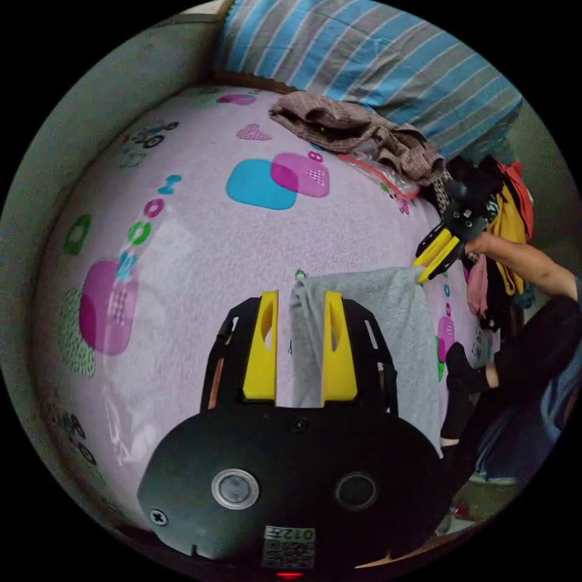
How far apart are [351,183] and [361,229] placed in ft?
0.461

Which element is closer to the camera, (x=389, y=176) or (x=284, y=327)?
(x=284, y=327)

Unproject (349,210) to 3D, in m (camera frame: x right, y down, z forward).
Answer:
(0.128, -0.196, 0.348)

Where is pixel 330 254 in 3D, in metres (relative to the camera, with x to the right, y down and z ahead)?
(0.071, -0.079, 0.314)

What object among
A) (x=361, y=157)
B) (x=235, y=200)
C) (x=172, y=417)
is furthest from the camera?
(x=361, y=157)

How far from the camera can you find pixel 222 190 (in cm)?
27.5

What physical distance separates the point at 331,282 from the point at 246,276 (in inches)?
5.79

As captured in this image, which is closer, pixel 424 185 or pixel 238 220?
pixel 238 220

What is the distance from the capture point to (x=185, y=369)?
21.9 cm

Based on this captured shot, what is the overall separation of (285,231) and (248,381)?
277mm

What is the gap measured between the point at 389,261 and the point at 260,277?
29.4 centimetres

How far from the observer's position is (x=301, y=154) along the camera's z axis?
0.343 metres

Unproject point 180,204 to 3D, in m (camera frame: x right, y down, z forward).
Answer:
(-0.211, -0.172, 0.250)

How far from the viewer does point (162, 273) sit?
228 mm

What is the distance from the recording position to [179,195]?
0.251m

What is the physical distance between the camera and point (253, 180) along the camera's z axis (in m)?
0.296

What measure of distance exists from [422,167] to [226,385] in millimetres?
643

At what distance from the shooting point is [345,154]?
14.29 inches

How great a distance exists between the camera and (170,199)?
245 mm

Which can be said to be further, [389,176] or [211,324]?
[389,176]

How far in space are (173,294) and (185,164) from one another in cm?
29.0

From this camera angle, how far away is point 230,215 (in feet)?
0.897

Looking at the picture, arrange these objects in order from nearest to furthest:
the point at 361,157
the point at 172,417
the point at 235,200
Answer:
the point at 172,417, the point at 235,200, the point at 361,157
